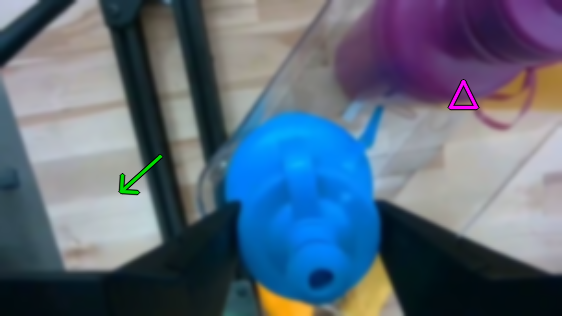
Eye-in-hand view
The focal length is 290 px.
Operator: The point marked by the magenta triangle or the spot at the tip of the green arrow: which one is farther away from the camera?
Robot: The spot at the tip of the green arrow
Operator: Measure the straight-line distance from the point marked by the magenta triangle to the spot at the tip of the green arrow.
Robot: 289 millimeters
